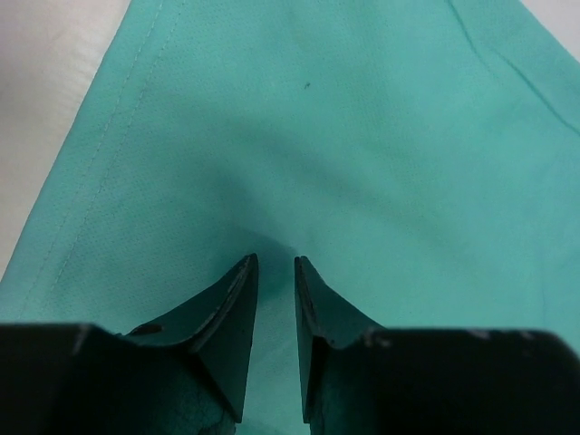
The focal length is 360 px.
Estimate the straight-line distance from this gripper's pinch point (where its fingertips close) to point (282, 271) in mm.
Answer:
11

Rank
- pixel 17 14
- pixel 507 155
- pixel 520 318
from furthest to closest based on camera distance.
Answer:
pixel 520 318 → pixel 507 155 → pixel 17 14

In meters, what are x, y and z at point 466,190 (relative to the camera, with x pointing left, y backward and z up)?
(-0.089, -0.177, 0.015)

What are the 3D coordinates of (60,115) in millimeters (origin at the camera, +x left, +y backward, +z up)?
(79, -122, 37)

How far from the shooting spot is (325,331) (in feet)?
0.237

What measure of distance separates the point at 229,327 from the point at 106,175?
0.081 metres

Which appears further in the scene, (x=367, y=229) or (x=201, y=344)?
(x=367, y=229)

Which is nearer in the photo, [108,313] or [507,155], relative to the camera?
[108,313]

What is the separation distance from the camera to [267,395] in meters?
0.169

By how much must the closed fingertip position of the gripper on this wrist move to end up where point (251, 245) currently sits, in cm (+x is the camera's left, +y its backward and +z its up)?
(1.1, -0.3, 0.7)

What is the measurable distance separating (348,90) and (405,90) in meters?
0.028

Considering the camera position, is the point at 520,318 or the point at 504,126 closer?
the point at 504,126

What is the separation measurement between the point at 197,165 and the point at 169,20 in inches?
2.05

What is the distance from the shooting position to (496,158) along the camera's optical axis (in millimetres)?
177

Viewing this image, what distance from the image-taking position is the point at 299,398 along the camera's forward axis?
0.569 ft

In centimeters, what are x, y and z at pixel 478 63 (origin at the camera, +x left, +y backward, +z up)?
(-8.9, -16.6, 7.4)

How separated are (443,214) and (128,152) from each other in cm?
14.5

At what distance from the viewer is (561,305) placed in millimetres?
213

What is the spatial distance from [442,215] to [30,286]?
18.0 cm

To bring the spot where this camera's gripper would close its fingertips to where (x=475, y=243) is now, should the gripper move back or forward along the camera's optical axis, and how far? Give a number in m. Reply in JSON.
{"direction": "forward", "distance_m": 0.037}

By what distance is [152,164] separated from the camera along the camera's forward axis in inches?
5.28

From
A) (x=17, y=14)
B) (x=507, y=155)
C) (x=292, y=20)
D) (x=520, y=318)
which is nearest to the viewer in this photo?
(x=17, y=14)

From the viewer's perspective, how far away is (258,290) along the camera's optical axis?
6.26 inches

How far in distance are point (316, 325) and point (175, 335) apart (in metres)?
0.029

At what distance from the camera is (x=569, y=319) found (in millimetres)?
216

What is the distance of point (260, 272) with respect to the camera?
157 millimetres

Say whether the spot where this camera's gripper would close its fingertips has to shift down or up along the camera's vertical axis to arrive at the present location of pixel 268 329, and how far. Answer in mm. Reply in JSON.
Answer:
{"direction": "down", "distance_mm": 32}
